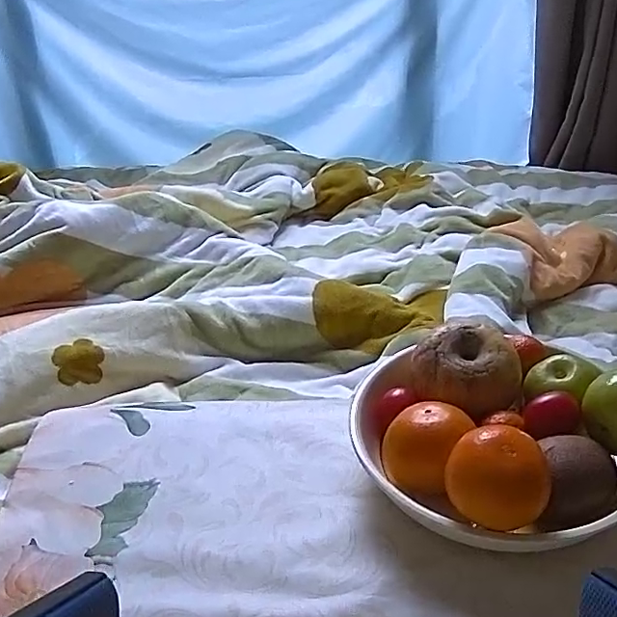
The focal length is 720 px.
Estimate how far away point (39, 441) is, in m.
0.481
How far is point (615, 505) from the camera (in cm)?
41.6
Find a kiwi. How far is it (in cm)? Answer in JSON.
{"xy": [586, 478], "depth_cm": 39.7}
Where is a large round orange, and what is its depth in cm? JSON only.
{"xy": [495, 473], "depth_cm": 36.7}
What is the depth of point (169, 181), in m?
1.270
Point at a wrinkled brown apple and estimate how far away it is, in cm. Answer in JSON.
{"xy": [463, 364], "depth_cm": 44.7}
